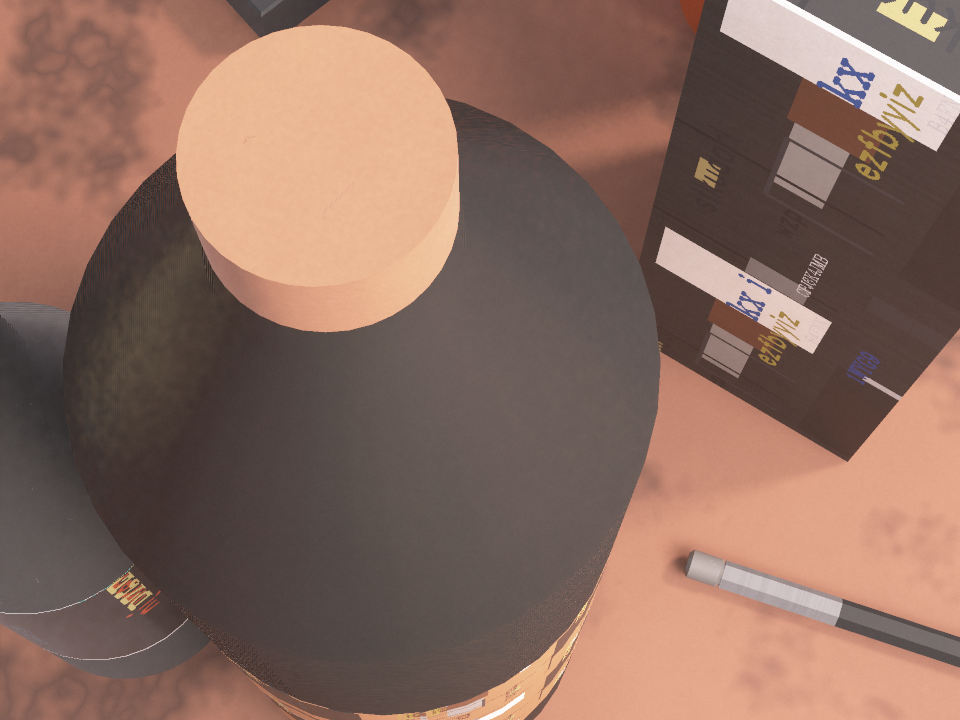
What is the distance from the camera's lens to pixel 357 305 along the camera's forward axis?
199 mm

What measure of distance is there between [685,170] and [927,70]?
92 millimetres

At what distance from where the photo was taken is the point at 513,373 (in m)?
0.233

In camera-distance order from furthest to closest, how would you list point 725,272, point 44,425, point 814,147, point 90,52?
point 90,52
point 725,272
point 814,147
point 44,425

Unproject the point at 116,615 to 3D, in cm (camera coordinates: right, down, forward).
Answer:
(-8.0, 5.6, 40.4)

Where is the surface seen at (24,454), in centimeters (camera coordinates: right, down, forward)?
(-8.1, 1.7, 32.7)

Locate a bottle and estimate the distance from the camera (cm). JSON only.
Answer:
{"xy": [365, 386], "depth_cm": 21.9}

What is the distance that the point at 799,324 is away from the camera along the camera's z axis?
43.6 centimetres

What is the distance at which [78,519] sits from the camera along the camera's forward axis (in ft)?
1.140

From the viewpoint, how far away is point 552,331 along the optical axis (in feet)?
0.785

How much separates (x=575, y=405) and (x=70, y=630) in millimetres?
194

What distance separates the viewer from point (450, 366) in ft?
0.732

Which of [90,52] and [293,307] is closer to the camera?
[293,307]

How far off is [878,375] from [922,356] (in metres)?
0.026

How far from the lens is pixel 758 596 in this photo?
19.27 inches

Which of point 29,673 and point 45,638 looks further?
point 29,673

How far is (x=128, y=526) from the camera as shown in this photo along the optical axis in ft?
0.848

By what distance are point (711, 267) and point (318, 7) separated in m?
0.168
